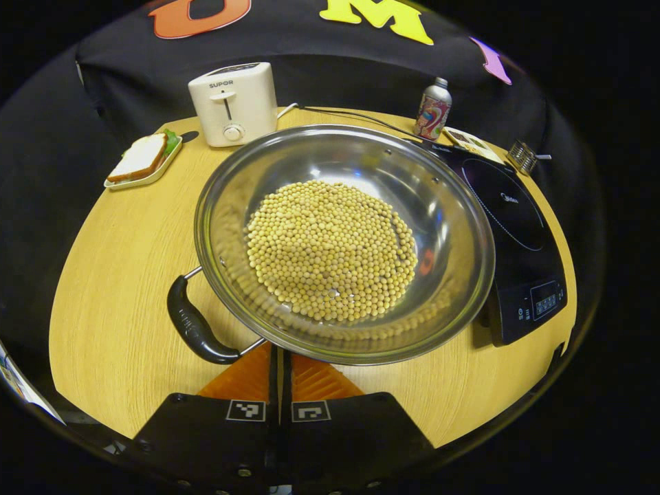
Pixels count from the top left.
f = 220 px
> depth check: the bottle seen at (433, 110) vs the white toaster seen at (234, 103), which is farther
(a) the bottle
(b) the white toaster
(a) the bottle
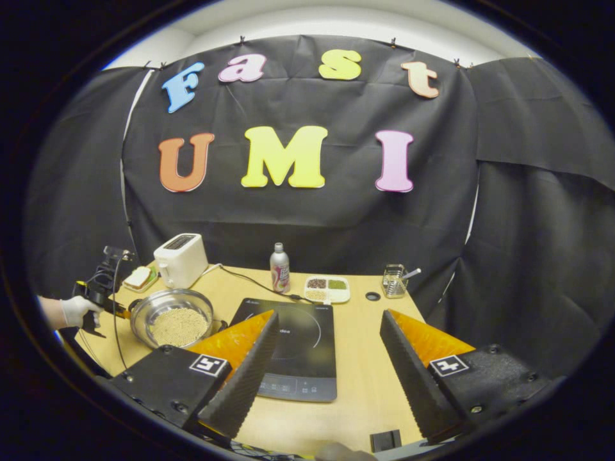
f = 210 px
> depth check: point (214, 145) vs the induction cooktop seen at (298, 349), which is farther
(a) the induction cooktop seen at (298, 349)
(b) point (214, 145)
(b) point (214, 145)
